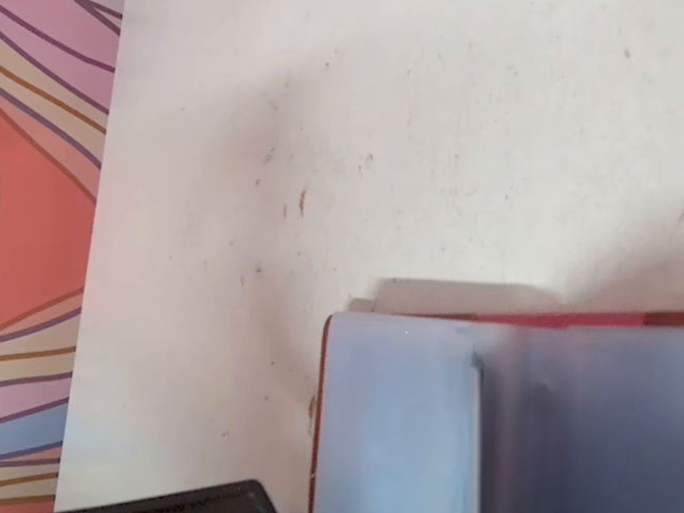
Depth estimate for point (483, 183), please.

15 centimeters

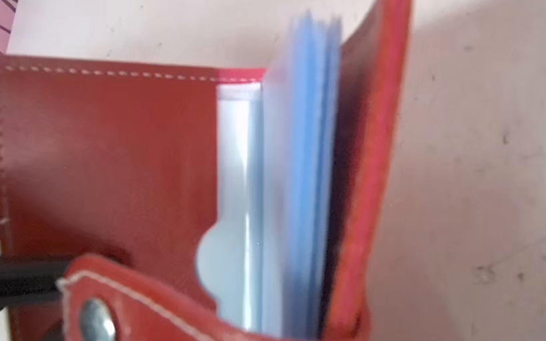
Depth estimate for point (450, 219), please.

13 centimeters

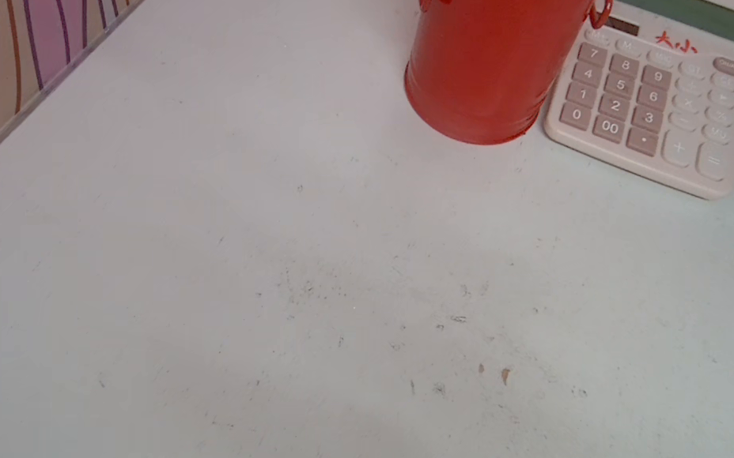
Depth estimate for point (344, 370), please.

26 centimeters

